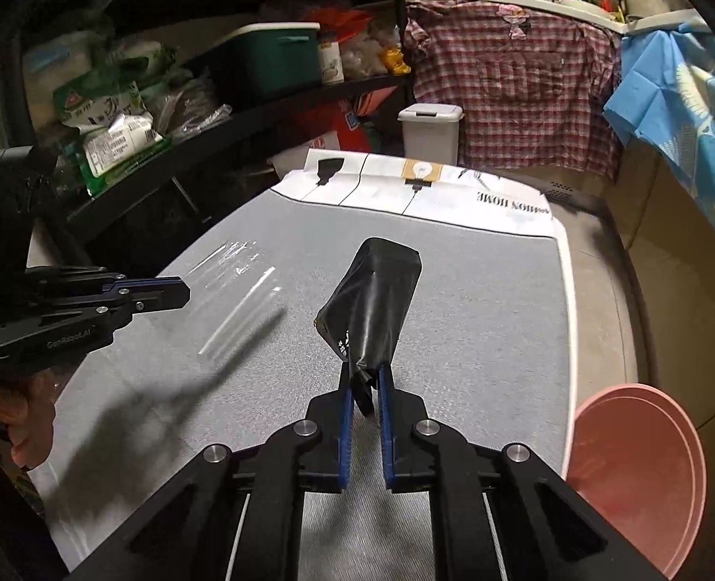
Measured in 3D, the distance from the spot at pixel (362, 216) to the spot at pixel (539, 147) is ninety centimetres.
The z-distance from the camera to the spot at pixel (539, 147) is eighty-three centimetres.
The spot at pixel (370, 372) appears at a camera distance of ten centimetres.
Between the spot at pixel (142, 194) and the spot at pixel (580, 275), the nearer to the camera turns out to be the spot at pixel (142, 194).
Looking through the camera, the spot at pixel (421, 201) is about thirty-nine centimetres away.
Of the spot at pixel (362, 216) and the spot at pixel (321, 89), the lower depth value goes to the spot at pixel (362, 216).
